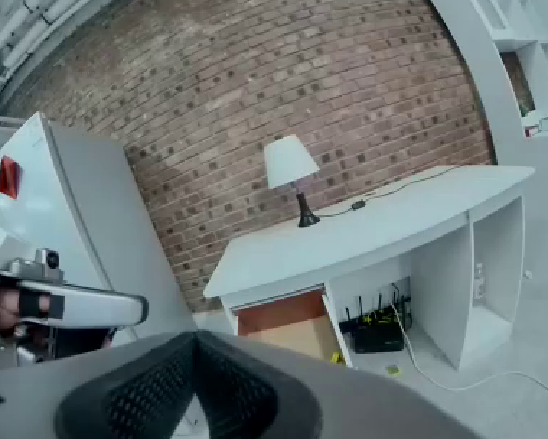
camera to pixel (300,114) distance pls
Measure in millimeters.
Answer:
1098 mm
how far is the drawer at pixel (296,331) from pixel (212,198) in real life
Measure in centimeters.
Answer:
77.1 cm
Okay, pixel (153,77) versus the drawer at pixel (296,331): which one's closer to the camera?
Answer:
The drawer at pixel (296,331)
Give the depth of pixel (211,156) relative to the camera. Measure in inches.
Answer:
43.2 in
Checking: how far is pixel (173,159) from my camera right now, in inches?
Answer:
42.7 in
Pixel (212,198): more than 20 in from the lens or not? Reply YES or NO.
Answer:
YES
